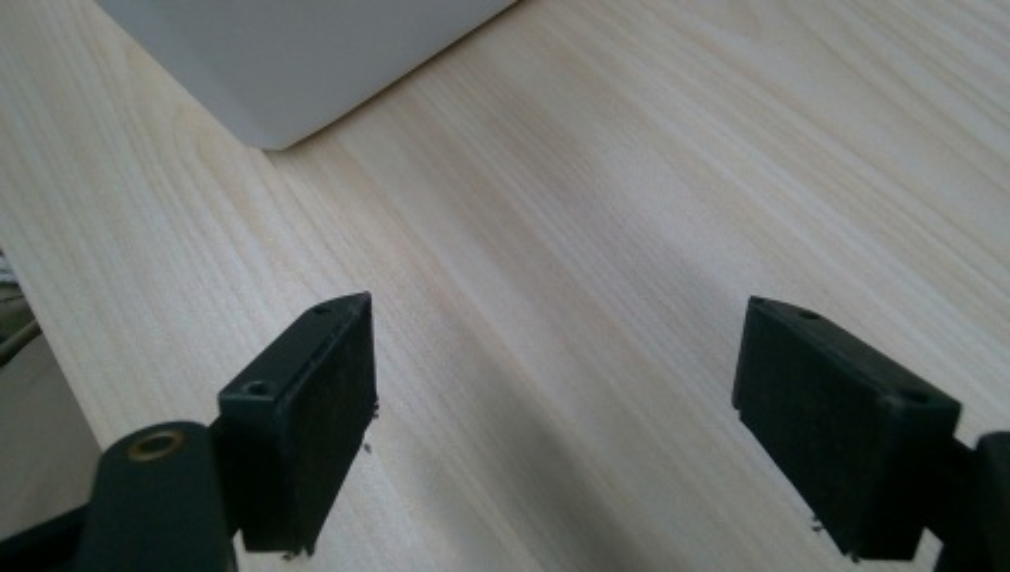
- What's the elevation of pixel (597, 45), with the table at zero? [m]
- about 0.000 m
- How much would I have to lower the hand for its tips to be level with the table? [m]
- about 0.036 m
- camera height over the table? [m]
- about 0.145 m
